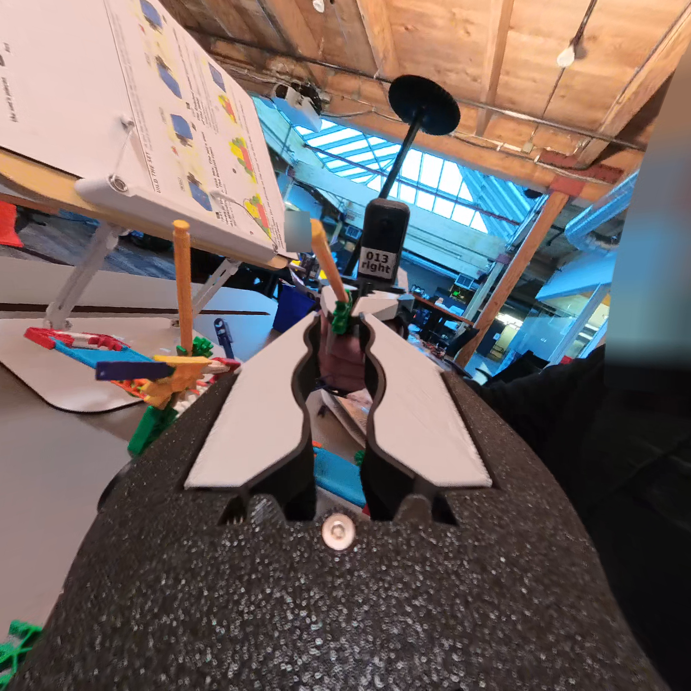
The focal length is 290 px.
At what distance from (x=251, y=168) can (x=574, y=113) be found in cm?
431.3

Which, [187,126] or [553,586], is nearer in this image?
[553,586]

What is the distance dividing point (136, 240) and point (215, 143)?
471.2cm

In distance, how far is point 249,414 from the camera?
0.079 meters

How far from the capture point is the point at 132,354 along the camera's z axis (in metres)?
0.209

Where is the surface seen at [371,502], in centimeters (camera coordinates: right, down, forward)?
(2.6, 15.4, 28.3)

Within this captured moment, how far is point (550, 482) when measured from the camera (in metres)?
0.063

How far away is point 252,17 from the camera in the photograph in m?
3.673

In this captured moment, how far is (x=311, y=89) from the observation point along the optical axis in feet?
13.199

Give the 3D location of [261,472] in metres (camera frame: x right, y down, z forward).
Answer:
(-0.019, 0.028, 0.065)

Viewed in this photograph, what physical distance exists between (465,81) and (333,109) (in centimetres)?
197.6

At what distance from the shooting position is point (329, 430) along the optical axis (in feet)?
1.246

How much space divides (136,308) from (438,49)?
4.285 m

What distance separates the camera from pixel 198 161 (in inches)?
12.68

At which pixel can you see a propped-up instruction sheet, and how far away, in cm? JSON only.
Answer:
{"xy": [179, 112], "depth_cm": 31.4}

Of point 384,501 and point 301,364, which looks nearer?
point 384,501

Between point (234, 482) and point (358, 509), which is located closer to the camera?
point (234, 482)

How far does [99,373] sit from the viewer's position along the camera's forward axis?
0.089m
